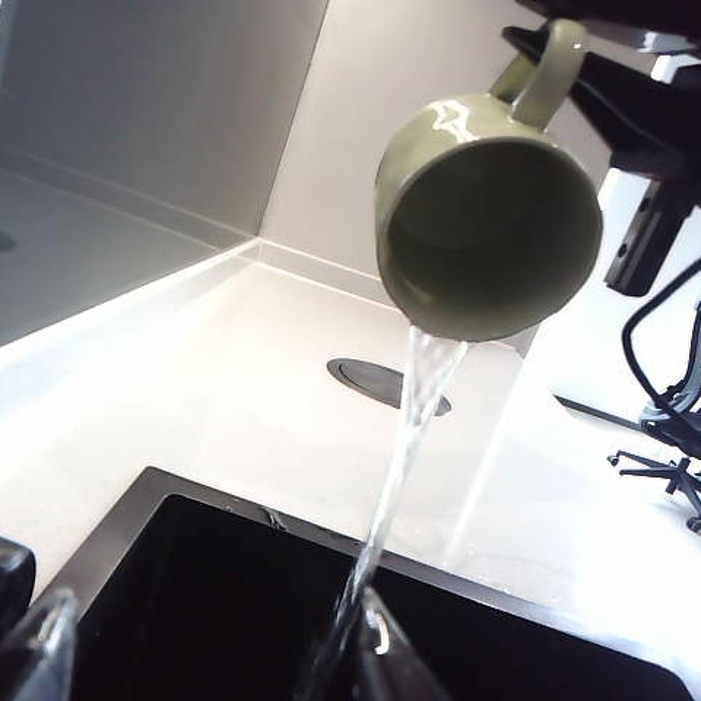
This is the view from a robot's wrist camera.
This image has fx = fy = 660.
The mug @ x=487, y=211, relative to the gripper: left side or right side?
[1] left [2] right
2
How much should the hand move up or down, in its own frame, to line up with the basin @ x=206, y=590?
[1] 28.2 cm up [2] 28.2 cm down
2
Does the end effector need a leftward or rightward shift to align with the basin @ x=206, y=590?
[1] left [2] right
1
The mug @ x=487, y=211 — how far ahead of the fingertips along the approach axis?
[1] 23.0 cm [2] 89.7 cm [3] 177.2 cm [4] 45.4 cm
1
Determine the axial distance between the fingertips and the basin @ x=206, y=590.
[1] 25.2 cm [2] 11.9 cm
1
